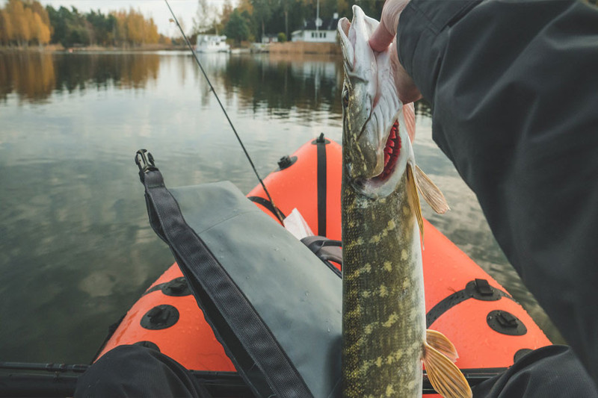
From the viewpoint of this photo, pixel x=455, y=92 is 17in away.
Pixel x=404, y=266 is more remote from the camera than pixel x=545, y=64 by 10in.
The estimated depth of pixel x=247, y=323 from the camera is 25in.
As the crow flies, the black strap located at x=223, y=299 to pixel x=455, y=92 is 16in.
A string stretched from pixel x=545, y=64 to pixel x=247, y=323 would measure 19in.
The depth of the black strap located at x=223, y=299 is 26in.
